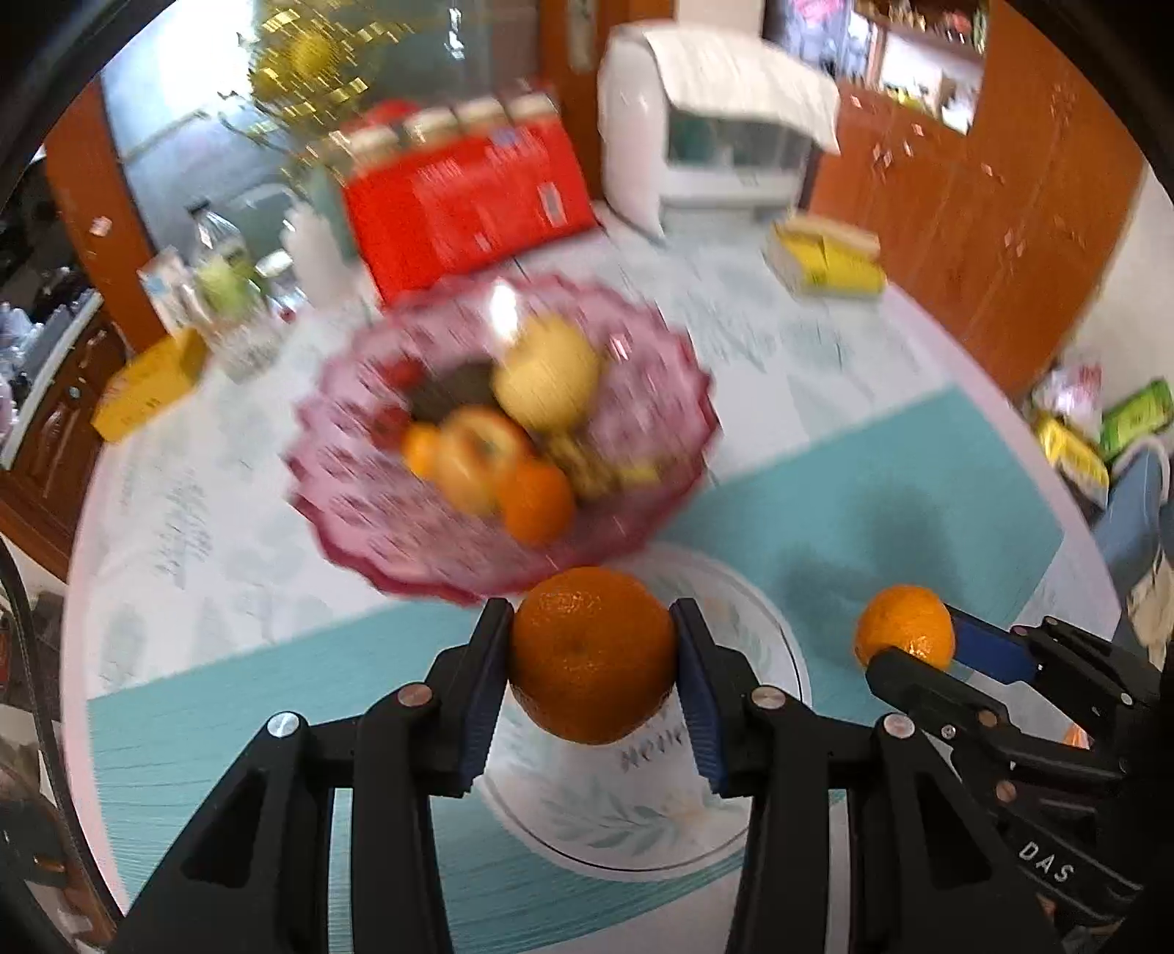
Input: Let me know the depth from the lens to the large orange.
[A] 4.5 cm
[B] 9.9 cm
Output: B
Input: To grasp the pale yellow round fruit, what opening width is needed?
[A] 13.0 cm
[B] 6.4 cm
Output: B
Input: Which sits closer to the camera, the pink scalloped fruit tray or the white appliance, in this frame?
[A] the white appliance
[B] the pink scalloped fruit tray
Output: B
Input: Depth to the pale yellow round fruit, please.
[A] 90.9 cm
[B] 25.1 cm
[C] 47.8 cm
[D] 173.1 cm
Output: B
